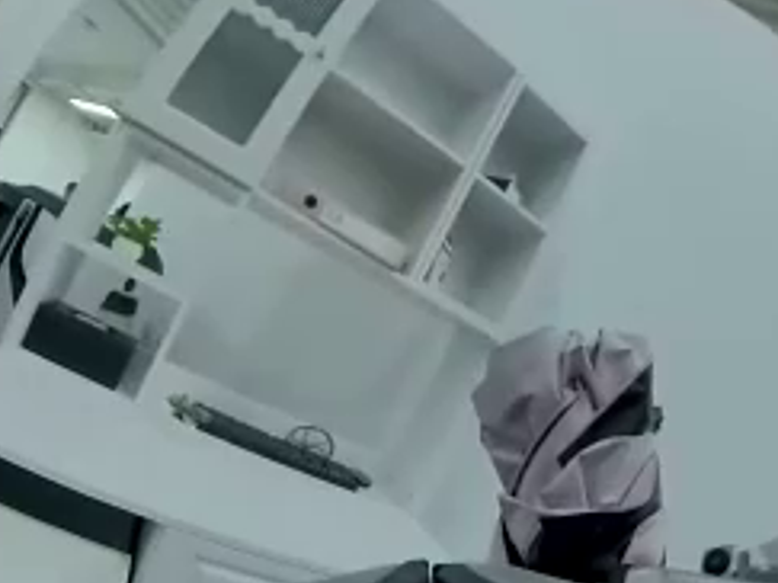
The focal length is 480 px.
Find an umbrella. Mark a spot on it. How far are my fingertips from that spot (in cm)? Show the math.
Where the fingertips would meet: at (450, 555), depth ≈ 11.0 cm
Umbrella: at (571, 440), depth ≈ 19.5 cm
Forward = object depth − fingertip depth = 19.5 − 11.0 = 8.5 cm
Right of the fingertips ≈ 5.7 cm
Down from the fingertips ≈ -0.8 cm
Total distance = √(forward² + right² + down²) = √(8.5² + 5.7² + (-0.8)²) = 10.3 cm
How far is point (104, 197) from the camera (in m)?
0.867
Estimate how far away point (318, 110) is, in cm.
112.4
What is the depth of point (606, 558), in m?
0.185
